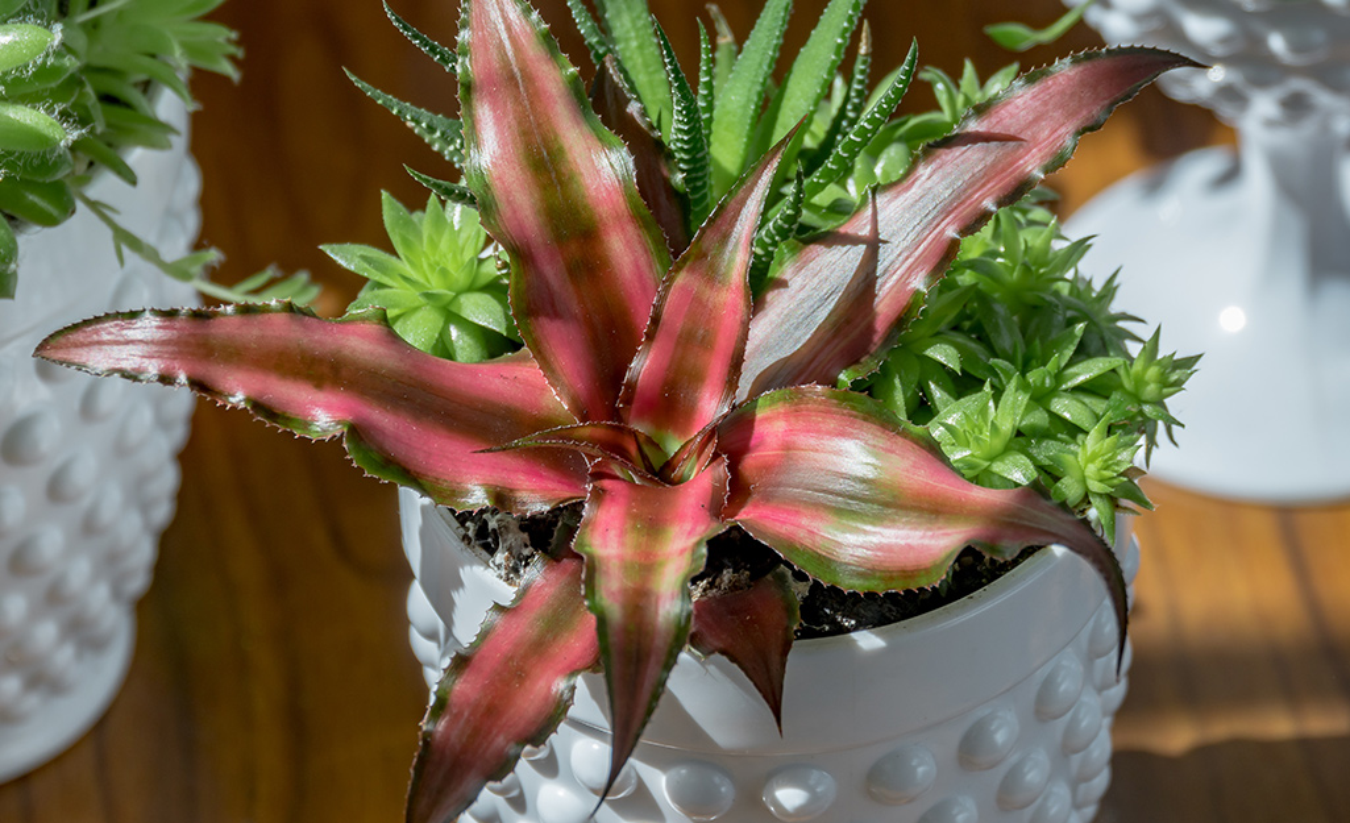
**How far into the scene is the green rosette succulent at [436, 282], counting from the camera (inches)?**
14.1 inches.

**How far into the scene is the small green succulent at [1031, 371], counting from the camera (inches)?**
13.6 inches.

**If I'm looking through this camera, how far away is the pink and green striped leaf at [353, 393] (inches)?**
12.6 inches.

